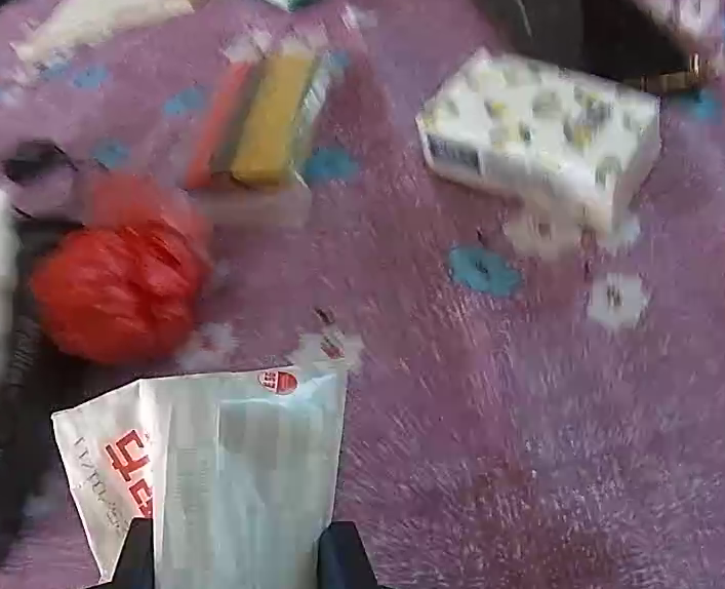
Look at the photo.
**Depth of point column 286, row 424 from the viewer? No need to be exact.**
The depth of point column 286, row 424 is 112 millimetres.

**Depth of point column 194, row 311 from the viewer? No need to be exact.**
The depth of point column 194, row 311 is 213 millimetres.

**Depth of point column 315, row 152 from the viewer? No need to be exact.**
The depth of point column 315, row 152 is 255 millimetres.

**Depth of point column 219, row 421 from the viewer? No need to be exact.**
The depth of point column 219, row 421 is 111 millimetres.

**Depth of point column 25, row 265 from the viewer? No need to be exact.**
The depth of point column 25, row 265 is 183 millimetres.

